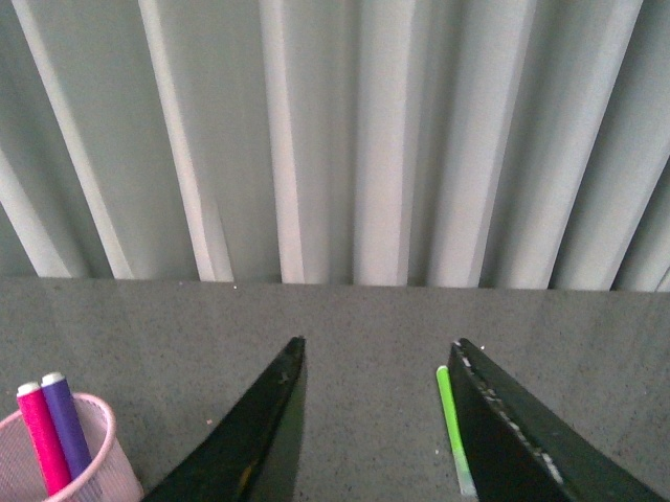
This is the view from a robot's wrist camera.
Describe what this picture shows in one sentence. Two dark gripper fingers reach over a speckled dark grey surface with a green marker lying on it, a pink mesh cup holding a pink and a purple marker at the lower left, and a pale grey curtain behind.
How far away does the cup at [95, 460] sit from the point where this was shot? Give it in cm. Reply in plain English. Roughly 25.9 centimeters from the viewpoint.
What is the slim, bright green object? A marker
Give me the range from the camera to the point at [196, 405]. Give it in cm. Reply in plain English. Roughly 42.0 centimeters.
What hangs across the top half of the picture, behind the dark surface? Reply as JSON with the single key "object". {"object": "curtain"}
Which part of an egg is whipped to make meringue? The white
